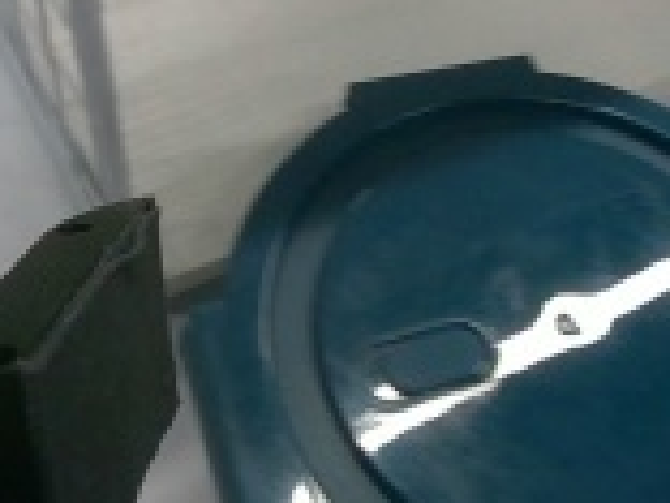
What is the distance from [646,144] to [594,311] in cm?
5.3

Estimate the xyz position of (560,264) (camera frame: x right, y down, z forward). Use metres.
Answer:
(0.051, 0.003, 0.207)

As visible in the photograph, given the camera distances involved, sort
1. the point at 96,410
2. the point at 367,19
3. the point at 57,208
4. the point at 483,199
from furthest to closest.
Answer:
the point at 367,19 → the point at 57,208 → the point at 483,199 → the point at 96,410

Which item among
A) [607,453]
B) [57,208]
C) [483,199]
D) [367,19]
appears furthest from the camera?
[367,19]

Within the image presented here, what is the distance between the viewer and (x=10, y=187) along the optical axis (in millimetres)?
284

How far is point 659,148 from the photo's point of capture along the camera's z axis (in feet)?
0.755

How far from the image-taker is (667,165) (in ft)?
0.746

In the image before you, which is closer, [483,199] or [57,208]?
[483,199]

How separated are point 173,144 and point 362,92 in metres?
0.078

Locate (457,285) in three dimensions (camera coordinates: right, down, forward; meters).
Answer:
(0.027, 0.008, 0.203)

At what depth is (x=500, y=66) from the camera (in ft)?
0.781

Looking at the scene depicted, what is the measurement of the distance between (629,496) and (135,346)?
0.119 meters

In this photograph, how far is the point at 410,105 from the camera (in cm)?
22.9

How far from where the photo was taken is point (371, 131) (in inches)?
8.77

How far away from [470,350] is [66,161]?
0.152 m

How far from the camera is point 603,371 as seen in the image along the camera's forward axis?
194 mm

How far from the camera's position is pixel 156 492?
24.0 centimetres

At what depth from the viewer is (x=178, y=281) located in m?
0.262

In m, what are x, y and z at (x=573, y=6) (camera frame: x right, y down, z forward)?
(0.085, -0.087, 0.332)

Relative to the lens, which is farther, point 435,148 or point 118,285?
point 435,148

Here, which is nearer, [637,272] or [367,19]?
[637,272]

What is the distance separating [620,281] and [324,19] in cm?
15.6
